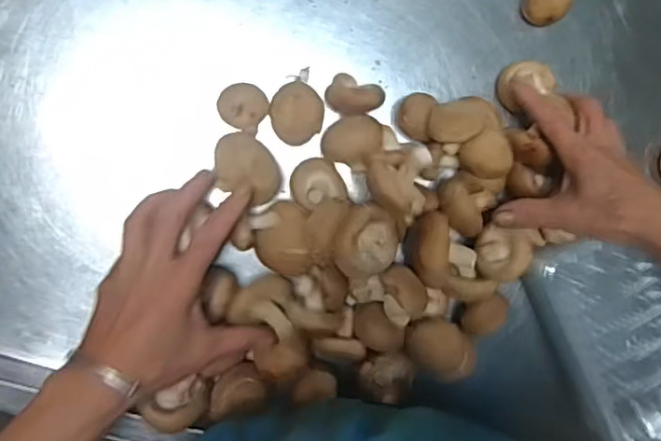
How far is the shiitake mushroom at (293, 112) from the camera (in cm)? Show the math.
Edge pixels: (301, 69), (301, 145)
True size ≈ 6.2 cm
Size in the image = 145 - 69 = 76 px
Focal length ≈ 590 px
Distance from the camera = focal length * true size / size in the image = 590 * 6.2 / 76 = 48.1 cm
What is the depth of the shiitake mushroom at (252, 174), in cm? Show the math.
Edge pixels: (250, 135), (250, 206)
True size ≈ 5.5 cm
Size in the image = 206 - 135 = 71 px
Distance from the camera = focal length * true size / size in the image = 590 * 5.5 / 71 = 45.7 cm
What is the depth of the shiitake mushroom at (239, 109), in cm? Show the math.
Edge pixels: (220, 93), (263, 119)
True size ≈ 4.2 cm
Size in the image = sqrt((263 - 220)^2 + (119 - 93)^2) = 50 px
Distance from the camera = focal length * true size / size in the image = 590 * 4.2 / 50 = 49.6 cm
